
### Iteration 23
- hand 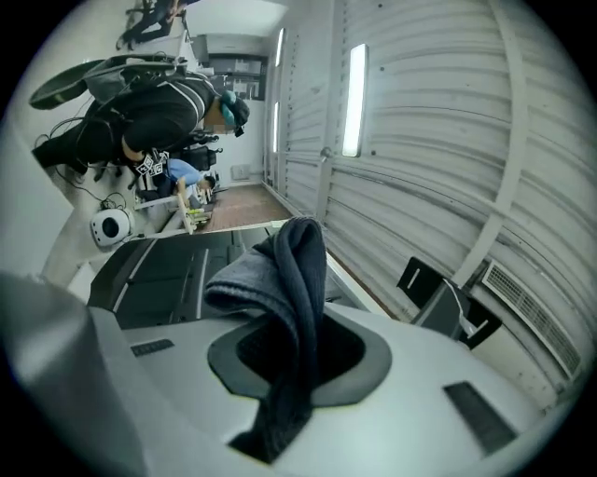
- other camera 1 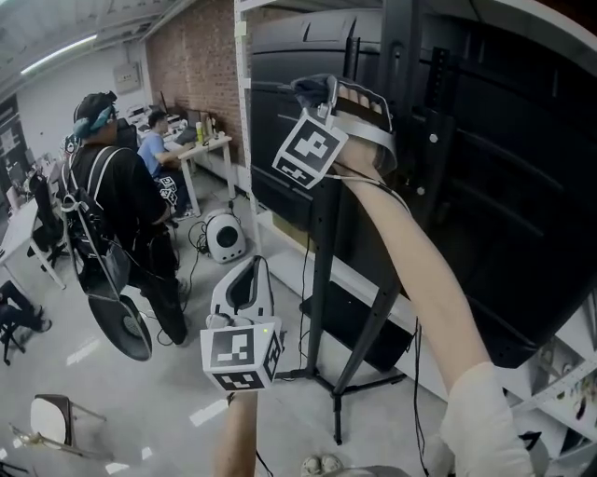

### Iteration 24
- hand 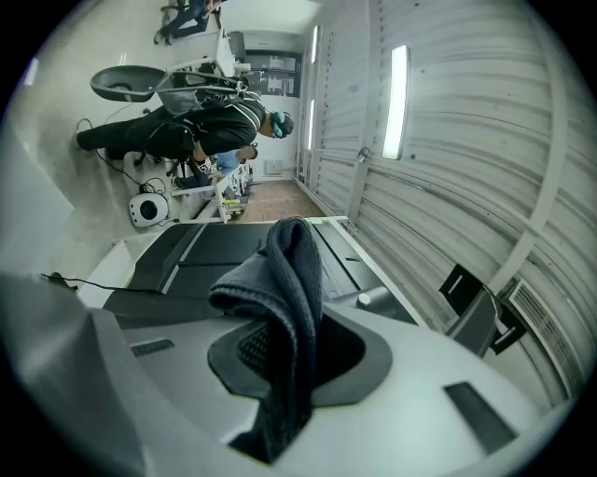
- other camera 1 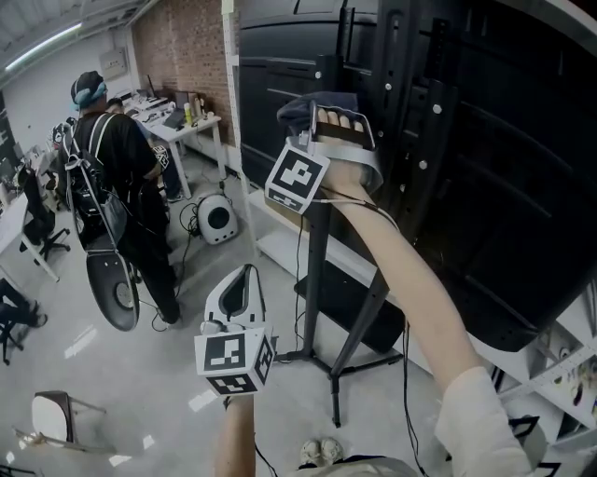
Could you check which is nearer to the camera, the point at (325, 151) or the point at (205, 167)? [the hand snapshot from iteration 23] The point at (325, 151) is in front.
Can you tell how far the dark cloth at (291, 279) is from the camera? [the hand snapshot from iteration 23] The depth is 0.3 feet.
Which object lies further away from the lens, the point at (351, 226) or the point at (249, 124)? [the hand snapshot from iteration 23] The point at (249, 124), I'd say.
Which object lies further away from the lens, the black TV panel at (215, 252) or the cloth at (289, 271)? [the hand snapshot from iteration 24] That's the black TV panel.
